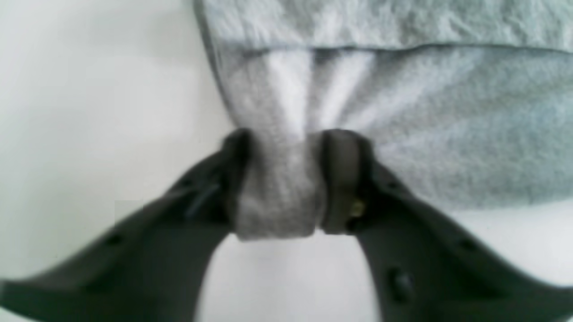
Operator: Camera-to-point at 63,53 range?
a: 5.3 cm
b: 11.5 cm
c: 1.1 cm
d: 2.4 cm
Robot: b
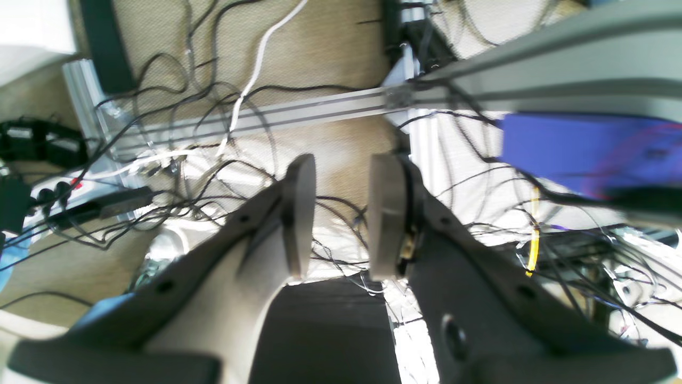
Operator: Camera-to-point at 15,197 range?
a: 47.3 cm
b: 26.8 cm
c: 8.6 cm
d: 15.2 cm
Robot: a
